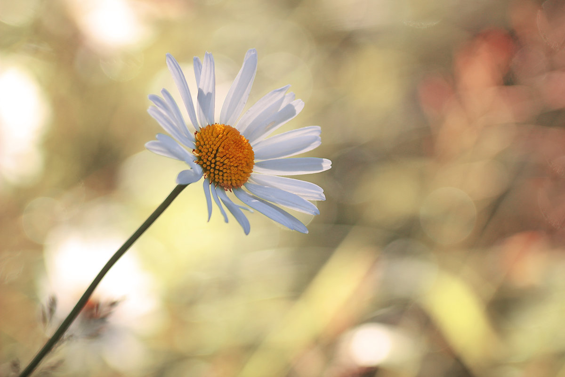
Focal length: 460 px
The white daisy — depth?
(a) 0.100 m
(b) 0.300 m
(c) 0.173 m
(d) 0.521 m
a
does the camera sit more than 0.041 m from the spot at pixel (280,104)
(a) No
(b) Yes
b
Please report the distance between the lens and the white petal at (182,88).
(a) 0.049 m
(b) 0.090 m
b
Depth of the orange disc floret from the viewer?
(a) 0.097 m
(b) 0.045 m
a
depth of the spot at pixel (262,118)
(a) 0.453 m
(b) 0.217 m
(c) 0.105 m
c
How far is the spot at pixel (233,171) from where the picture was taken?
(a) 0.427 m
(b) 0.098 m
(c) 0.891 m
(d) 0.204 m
b
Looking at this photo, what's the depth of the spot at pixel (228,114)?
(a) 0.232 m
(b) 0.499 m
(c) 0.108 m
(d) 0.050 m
c
